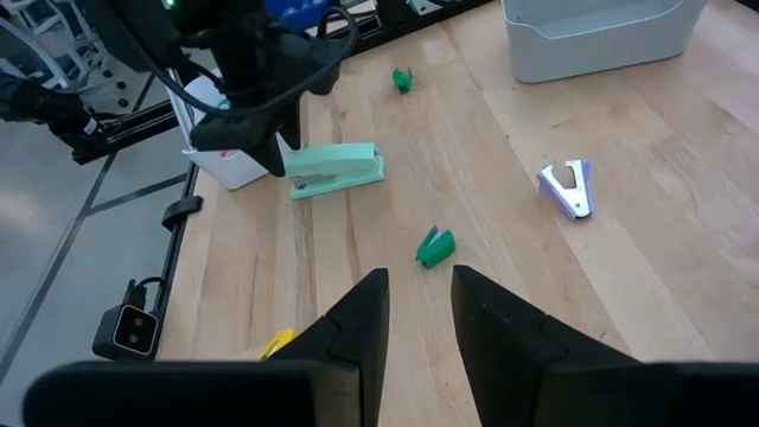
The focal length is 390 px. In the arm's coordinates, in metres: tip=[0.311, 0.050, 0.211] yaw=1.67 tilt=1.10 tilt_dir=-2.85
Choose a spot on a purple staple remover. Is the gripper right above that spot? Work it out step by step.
Purple staple remover: at (573, 197)
Going straight down, the gripper lands: below the image
Gap right in the image ≈ 0.097 m
Gap up in the image ≈ 0.175 m
Image right, in the arm's axes = (cos(yaw), sin(yaw)) = (cos(1.67), sin(1.67)) = (-0.099, 0.995)
Image up, in the arm's axes = (-sin(yaw), cos(yaw)) = (-0.995, -0.099)
Move = gap right × image right + gap up × image up = 0.097 × (-0.099, 0.995) + 0.175 × (-0.995, -0.099) = (-0.184, 0.079) m
Goal = tip + move = (0.311, 0.050) + (-0.184, 0.079) = (0.127, 0.129) m
Length of the move = √((-0.184)² + 0.079²) = 0.200 m
Lined up (within 0.02 m)? 0.200 ≥ 0.02, so no
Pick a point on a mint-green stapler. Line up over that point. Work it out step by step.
Mint-green stapler: at (336, 166)
Going straight down, the gripper lands: below the image
Gap right in the image ≈ -0.123 m
Gap up in the image ≈ 0.260 m
Image right, in the arm's axes = (cos(yaw), sin(yaw)) = (cos(1.67), sin(1.67)) = (-0.099, 0.995)
Image up, in the arm's axes = (-sin(yaw), cos(yaw)) = (-0.995, -0.099)
Move = gap right × image right + gap up × image up = -0.123 × (-0.099, 0.995) + 0.260 × (-0.995, -0.099) = (-0.247, -0.148) m
Goal = tip + move = (0.311, 0.050) + (-0.247, -0.148) = (0.064, -0.098) m
Length of the move = √((-0.247)² + (-0.148)²) = 0.288 m
Lined up to begin with (within 0.02 m)? 0.288 ≥ 0.02, so no
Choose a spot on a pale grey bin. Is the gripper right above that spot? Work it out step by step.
Pale grey bin: at (575, 37)
Going straight down, the gripper lands: below the image
Gap right in the image ≈ 0.152 m
Gap up in the image ≈ 0.351 m
Image right, in the arm's axes = (cos(yaw), sin(yaw)) = (cos(1.67), sin(1.67)) = (-0.099, 0.995)
Image up, in the arm's axes = (-sin(yaw), cos(yaw)) = (-0.995, -0.099)
Move = gap right × image right + gap up × image up = 0.152 × (-0.099, 0.995) + 0.351 × (-0.995, -0.099) = (-0.364, 0.116) m
Goal = tip + move = (0.311, 0.050) + (-0.364, 0.116) = (-0.053, 0.166) m
Length of the move = √((-0.364)² + 0.116²) = 0.382 m
Lined up (within 0.02 m)? 0.382 ≥ 0.02, so no
